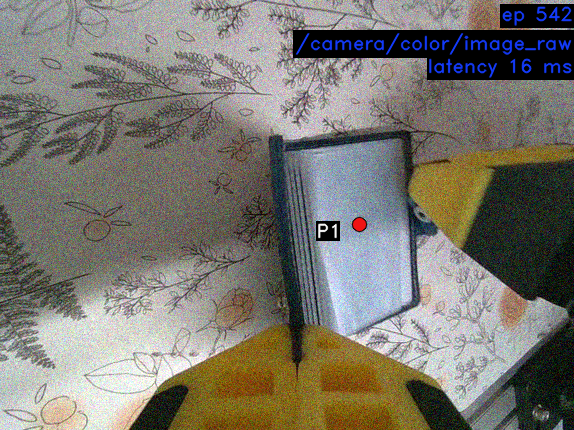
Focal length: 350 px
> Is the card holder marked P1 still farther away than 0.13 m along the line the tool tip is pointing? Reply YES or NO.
NO.
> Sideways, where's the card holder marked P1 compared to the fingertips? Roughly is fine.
Right 0.03 m.
